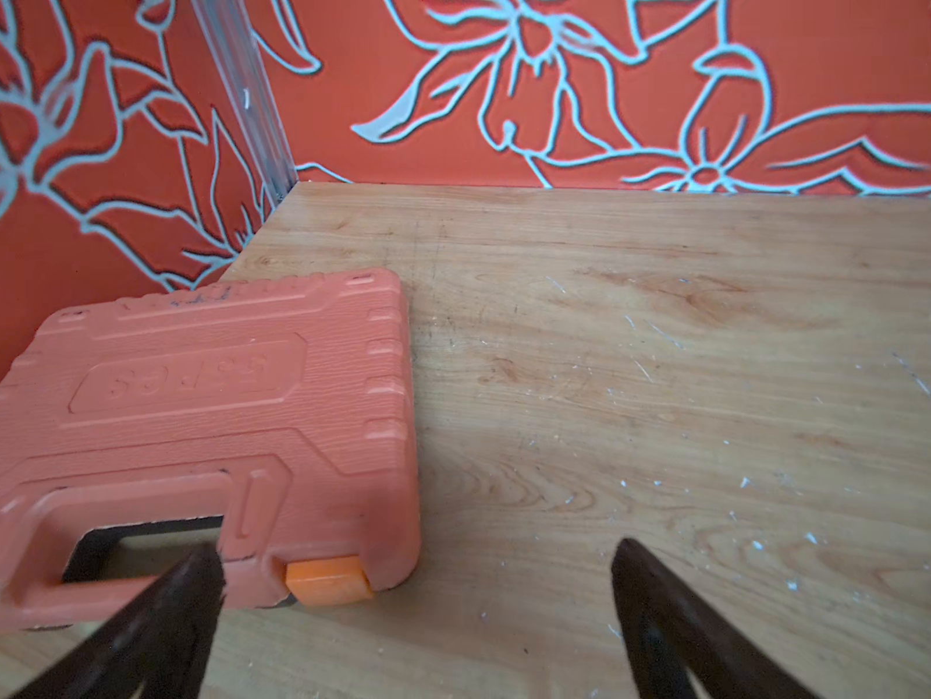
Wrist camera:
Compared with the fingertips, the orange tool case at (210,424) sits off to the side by 10.7 centimetres left.
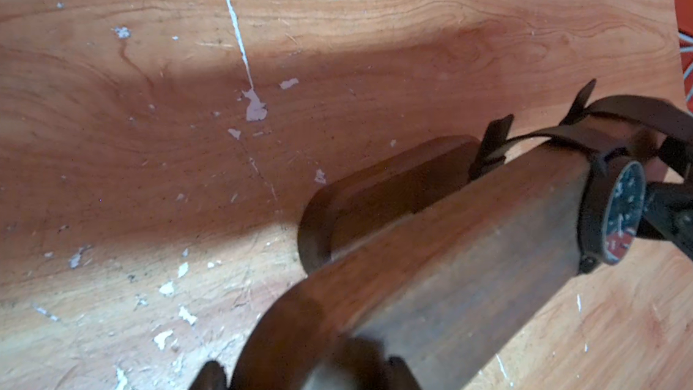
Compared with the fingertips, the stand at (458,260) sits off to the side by 4.2 centimetres right.
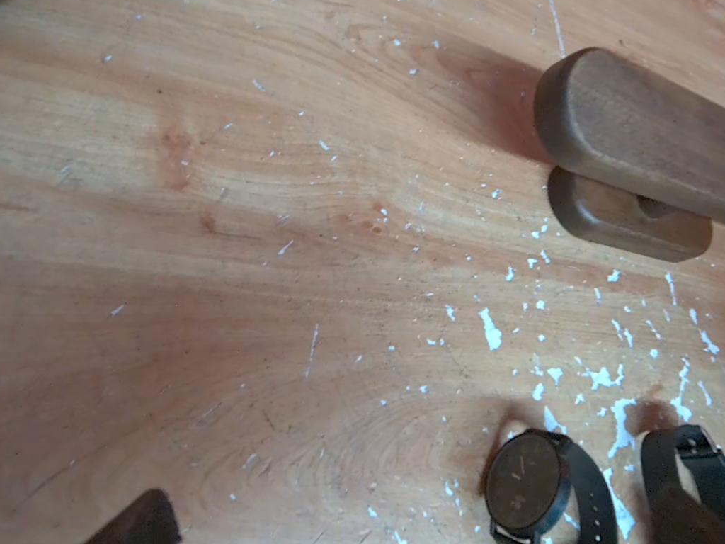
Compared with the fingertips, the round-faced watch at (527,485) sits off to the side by 4.9 centimetres right.
